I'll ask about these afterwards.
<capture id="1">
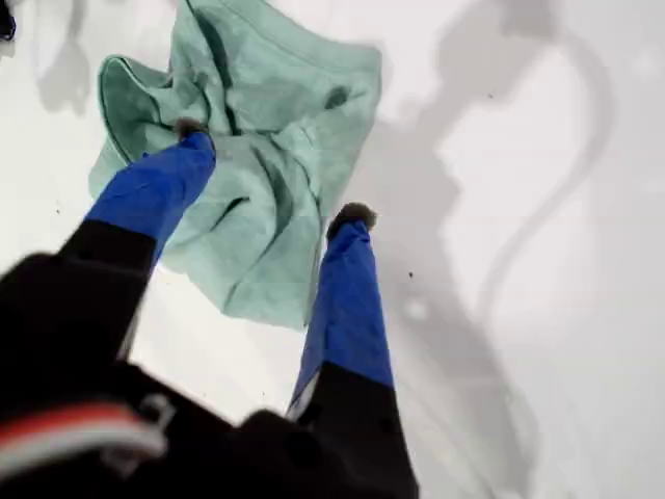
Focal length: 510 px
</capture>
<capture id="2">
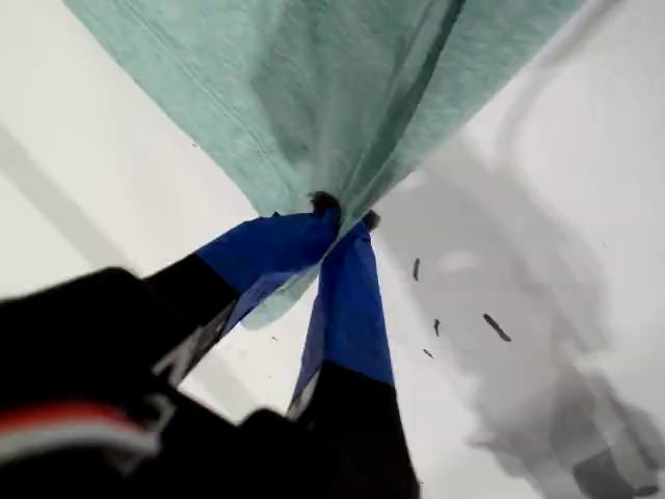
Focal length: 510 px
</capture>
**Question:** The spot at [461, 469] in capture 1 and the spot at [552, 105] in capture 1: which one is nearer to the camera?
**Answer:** the spot at [552, 105] in capture 1

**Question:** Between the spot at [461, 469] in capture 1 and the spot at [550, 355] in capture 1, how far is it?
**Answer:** ~8.9 centimetres

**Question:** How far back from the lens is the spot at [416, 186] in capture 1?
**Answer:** ~29.1 centimetres

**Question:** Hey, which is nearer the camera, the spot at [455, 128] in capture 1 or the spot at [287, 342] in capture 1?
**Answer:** the spot at [455, 128] in capture 1

